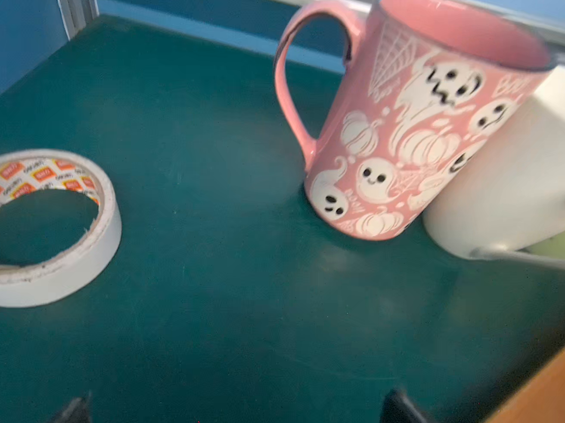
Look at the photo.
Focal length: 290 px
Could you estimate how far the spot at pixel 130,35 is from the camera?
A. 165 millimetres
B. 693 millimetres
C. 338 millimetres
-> C
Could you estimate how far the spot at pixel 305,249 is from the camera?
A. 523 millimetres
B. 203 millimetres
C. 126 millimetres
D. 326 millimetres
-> B
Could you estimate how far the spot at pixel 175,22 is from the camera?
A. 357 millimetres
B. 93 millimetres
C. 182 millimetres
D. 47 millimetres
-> A
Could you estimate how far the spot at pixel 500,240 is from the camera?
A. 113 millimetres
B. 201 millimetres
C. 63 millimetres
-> B
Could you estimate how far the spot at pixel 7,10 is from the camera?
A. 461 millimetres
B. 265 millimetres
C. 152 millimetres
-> B
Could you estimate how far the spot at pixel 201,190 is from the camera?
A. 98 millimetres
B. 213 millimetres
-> B
